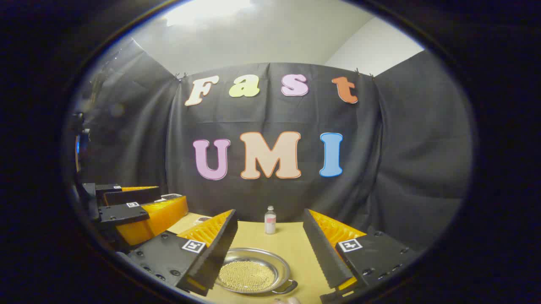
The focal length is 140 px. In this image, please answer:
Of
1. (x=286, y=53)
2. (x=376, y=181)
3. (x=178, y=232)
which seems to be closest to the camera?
(x=178, y=232)

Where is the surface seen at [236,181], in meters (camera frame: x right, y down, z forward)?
(-0.221, 0.188, 0.825)

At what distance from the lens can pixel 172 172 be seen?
831mm

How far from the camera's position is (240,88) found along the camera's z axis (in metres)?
0.867

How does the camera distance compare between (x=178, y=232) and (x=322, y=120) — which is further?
(x=322, y=120)

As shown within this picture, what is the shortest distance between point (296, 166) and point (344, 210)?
19.93 inches

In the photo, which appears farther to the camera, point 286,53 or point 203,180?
point 286,53

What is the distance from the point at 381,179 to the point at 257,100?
3.514 feet

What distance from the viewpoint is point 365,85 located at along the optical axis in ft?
2.618

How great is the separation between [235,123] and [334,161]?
693 millimetres

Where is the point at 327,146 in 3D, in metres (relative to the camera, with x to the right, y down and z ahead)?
(0.350, -0.062, 0.804)

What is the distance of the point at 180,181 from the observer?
82.7 cm

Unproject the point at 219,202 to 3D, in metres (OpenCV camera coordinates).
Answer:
(-0.350, 0.362, 0.820)

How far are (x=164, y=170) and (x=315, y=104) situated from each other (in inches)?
49.07

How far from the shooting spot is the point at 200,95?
87.1 centimetres

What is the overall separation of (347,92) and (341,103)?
14.7 centimetres

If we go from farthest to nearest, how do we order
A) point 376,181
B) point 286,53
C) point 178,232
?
point 286,53
point 376,181
point 178,232

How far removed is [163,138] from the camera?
0.817 meters

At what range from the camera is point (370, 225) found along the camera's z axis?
0.687 m

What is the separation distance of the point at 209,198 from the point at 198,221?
8.14 inches

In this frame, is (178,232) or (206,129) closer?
(178,232)

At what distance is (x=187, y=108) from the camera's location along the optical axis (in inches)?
33.62

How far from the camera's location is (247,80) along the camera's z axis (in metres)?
0.867
